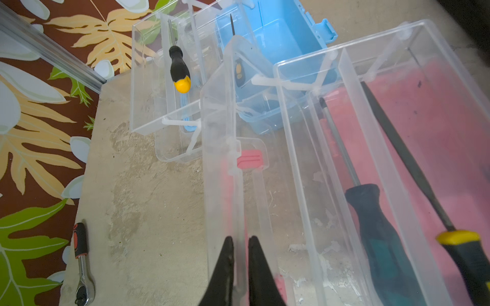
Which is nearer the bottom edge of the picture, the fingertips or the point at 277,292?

the point at 277,292

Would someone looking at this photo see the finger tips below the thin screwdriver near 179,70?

yes

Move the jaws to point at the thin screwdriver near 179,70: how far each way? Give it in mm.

left 93 millimetres, up 73 millimetres

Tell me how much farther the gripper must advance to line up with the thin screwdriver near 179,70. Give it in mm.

211 millimetres

